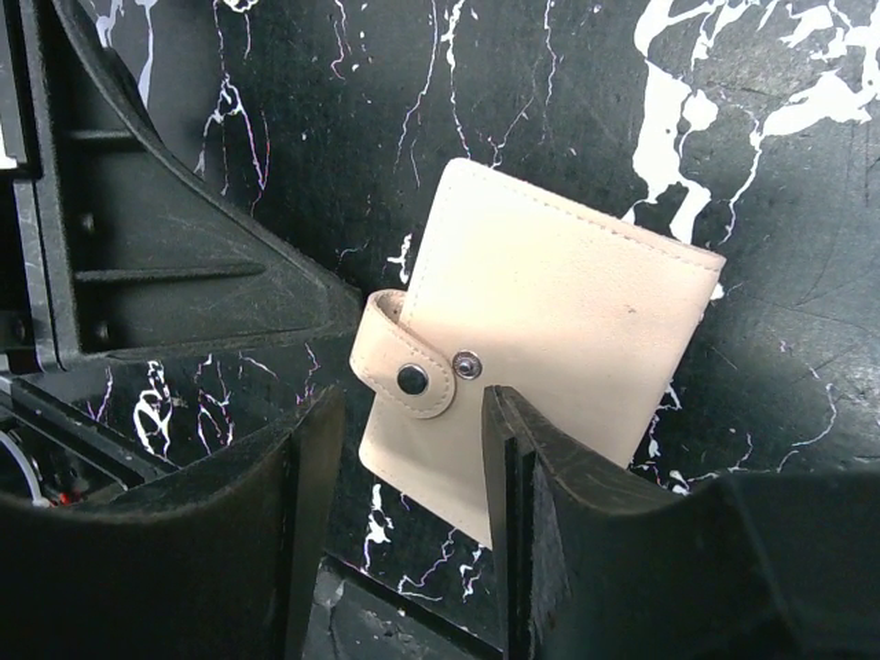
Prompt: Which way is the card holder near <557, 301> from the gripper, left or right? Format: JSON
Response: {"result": "right"}

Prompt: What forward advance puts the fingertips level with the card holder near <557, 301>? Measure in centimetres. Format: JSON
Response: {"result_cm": 1.0}

